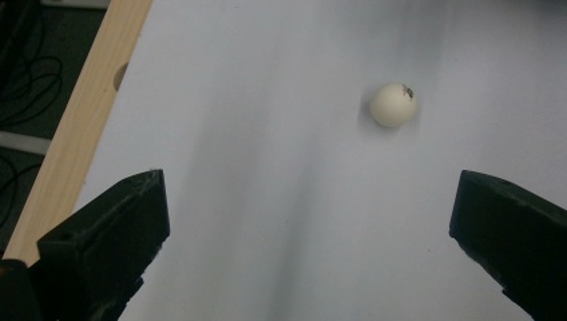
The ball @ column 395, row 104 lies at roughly 0.254 m from the camera.
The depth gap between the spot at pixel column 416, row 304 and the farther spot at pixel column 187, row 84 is 0.107 m.
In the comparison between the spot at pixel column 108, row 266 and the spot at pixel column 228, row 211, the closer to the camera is the spot at pixel column 108, row 266.
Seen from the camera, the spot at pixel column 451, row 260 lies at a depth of 0.246 m.
